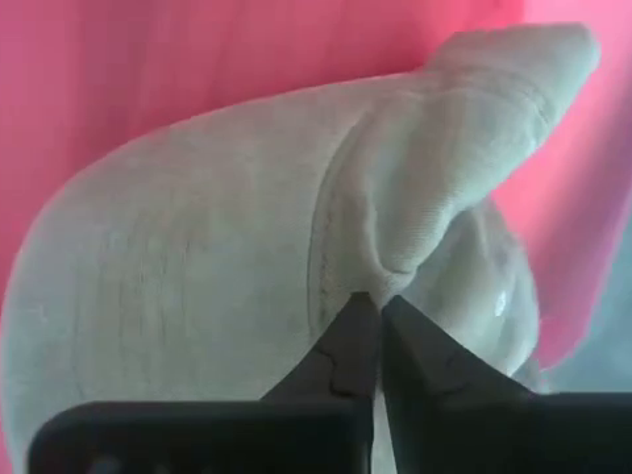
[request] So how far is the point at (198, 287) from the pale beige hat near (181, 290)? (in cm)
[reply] Just about 0.5 cm.
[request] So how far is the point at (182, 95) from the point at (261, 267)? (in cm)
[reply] Just about 7.1 cm.
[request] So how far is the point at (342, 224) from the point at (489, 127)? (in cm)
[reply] Just about 5.2 cm.
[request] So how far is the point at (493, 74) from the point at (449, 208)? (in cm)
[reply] Just about 4.9 cm.
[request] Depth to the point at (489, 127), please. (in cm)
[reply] I'd estimate 12.3 cm.
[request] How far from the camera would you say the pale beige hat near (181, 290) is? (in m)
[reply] Roughly 0.125 m.
